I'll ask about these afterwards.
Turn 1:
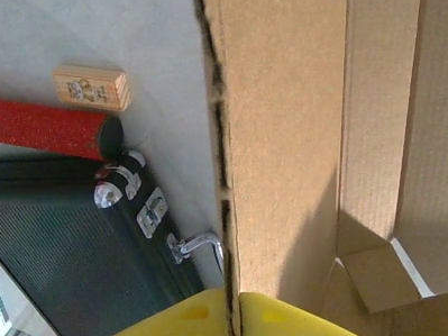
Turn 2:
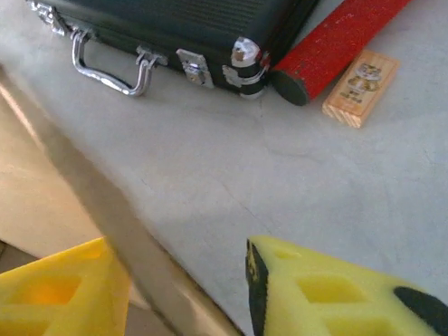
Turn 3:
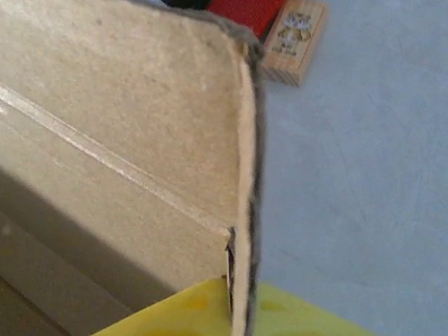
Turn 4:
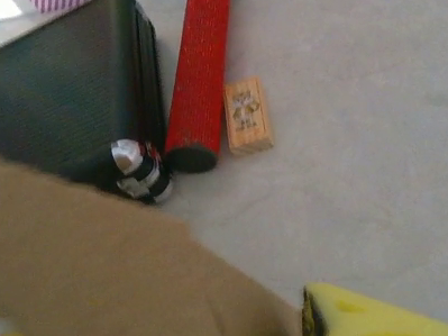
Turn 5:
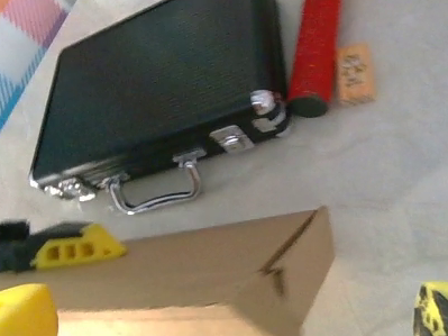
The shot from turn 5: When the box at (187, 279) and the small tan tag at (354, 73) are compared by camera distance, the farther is the small tan tag.
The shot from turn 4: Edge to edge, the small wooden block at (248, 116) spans 3.1 cm.
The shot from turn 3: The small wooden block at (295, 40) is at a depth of 28.0 cm.
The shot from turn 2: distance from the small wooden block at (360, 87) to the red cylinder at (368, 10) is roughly 6.2 cm
